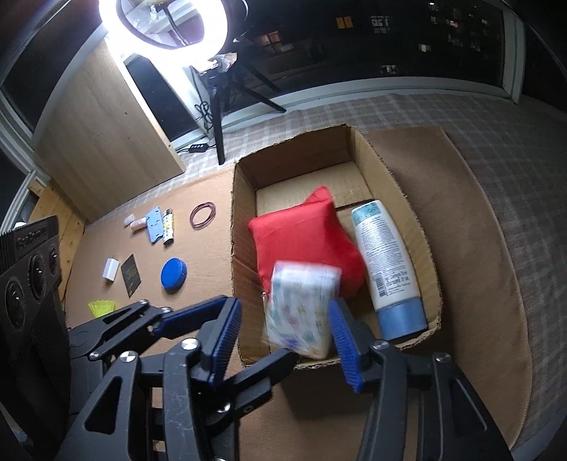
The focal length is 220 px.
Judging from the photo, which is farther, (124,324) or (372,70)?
(372,70)

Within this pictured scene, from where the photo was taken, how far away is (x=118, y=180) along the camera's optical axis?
460 millimetres

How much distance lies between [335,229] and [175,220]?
30.5 cm

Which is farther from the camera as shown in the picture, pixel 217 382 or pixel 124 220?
pixel 124 220

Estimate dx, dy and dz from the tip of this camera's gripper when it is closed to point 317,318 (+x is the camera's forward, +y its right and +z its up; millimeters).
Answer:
(39, 26, -22)

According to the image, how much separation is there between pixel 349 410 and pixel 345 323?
14.8 cm

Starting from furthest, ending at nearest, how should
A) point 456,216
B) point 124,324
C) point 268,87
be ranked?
point 268,87 > point 456,216 > point 124,324

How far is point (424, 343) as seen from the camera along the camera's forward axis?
167mm

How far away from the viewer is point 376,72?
0.358 meters

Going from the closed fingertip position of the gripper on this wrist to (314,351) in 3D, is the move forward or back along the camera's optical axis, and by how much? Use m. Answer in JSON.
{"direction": "forward", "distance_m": 0.043}

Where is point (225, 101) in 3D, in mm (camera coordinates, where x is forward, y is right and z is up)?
(445, -148, 362)

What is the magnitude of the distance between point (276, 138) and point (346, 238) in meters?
0.284

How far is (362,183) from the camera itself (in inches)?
10.43

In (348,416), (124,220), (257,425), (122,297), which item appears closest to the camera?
(348,416)

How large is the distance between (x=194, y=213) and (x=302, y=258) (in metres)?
0.247

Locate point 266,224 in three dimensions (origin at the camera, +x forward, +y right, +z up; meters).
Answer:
(0.228, -0.019, 0.023)

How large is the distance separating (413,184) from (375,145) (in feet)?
0.309

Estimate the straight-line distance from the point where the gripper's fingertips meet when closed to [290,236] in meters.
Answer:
0.094

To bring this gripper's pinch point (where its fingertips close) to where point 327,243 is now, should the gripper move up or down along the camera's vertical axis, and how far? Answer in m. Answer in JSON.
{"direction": "up", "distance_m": 0.039}

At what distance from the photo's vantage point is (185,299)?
0.286m

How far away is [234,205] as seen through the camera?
24.1 centimetres

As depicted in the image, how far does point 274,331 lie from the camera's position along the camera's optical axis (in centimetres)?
18.3

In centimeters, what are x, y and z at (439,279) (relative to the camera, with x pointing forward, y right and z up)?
(18.8, 16.3, -3.4)

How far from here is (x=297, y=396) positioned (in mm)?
186

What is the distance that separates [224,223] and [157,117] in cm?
43.0

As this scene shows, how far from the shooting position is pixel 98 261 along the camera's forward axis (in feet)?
1.476

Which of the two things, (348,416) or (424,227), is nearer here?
(348,416)
